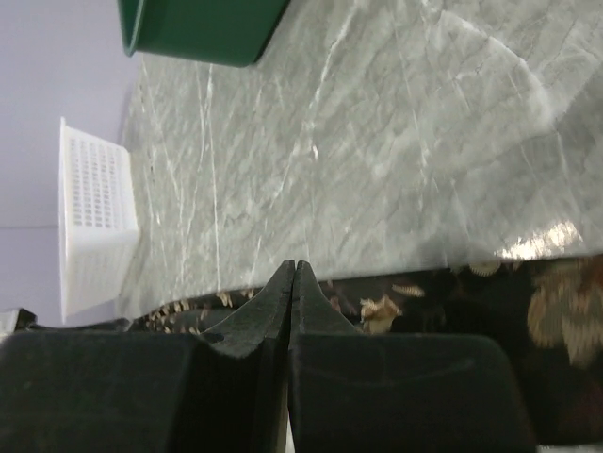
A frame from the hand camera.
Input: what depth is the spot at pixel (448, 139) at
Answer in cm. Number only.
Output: 14.2
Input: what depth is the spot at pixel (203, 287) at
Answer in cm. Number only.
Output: 36.5
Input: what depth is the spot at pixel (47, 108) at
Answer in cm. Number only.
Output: 63.3
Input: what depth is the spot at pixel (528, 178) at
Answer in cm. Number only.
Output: 11.9
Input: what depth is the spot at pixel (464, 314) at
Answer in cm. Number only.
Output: 12.4
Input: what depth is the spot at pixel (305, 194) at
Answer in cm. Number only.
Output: 22.0
